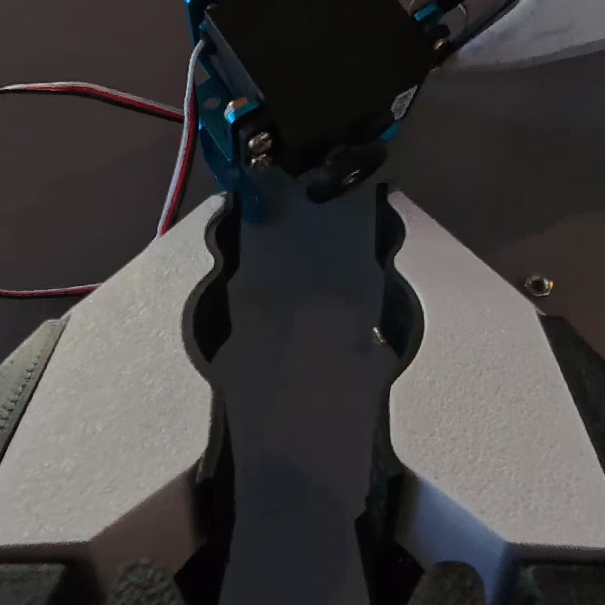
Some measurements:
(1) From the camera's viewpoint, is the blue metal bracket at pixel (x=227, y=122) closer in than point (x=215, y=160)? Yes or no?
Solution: yes
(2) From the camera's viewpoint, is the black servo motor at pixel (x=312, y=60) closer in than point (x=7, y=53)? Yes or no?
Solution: yes
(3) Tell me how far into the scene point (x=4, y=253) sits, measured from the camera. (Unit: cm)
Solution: around 17.9 cm
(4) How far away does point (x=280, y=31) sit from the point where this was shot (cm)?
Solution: around 12.8 cm
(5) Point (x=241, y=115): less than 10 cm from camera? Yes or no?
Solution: no
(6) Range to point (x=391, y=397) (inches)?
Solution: around 3.2 in
